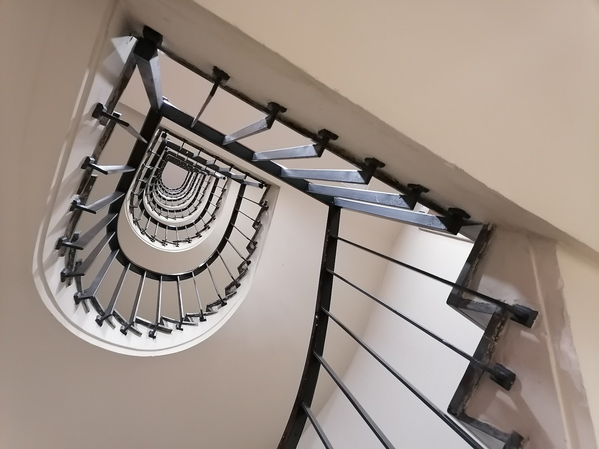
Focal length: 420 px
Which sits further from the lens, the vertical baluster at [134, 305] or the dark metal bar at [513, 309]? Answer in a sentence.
The vertical baluster is the more distant one.

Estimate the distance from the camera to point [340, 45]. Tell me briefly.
1.08 meters from the camera.

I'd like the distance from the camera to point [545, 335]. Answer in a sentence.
Its depth is about 1.28 meters.

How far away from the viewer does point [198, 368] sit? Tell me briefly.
Roughly 3.71 meters from the viewpoint.

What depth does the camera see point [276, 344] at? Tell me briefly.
Approximately 3.95 meters.

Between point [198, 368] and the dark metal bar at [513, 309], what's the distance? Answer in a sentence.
It's about 3.03 meters.

